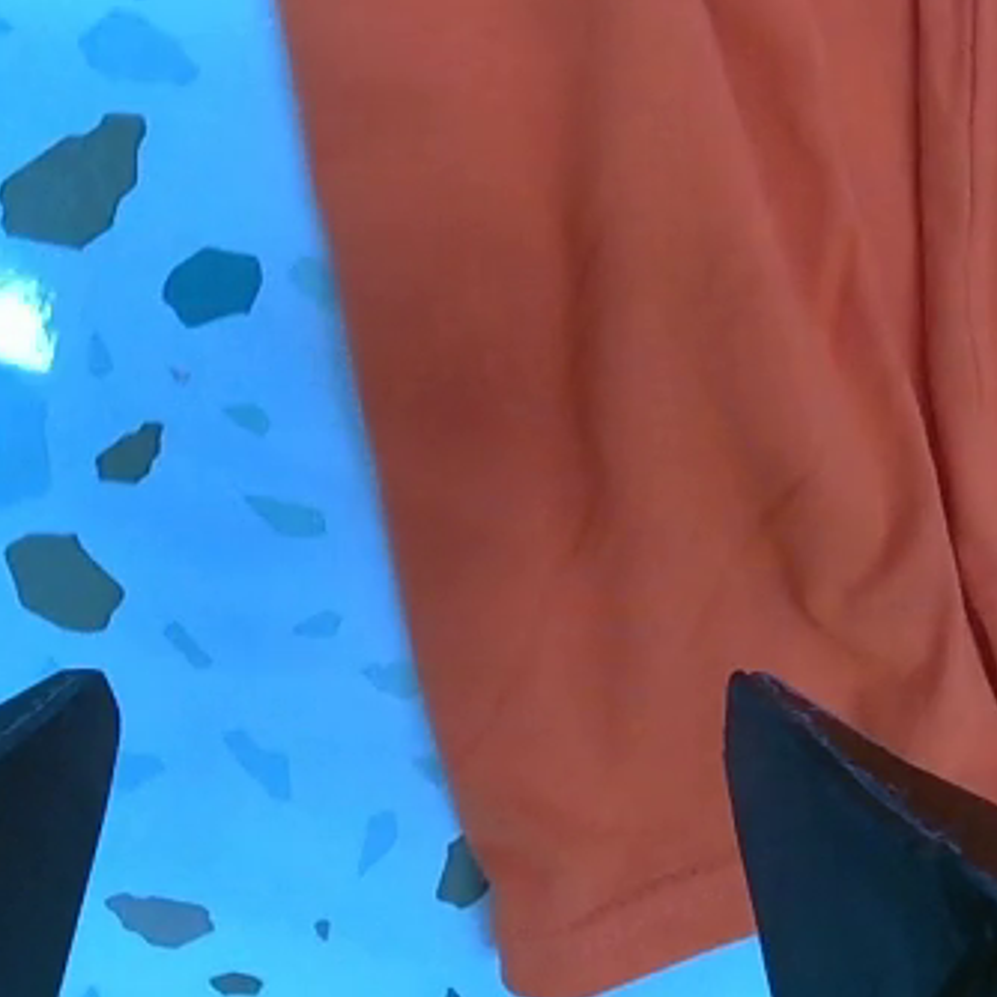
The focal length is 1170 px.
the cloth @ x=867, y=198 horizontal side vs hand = right
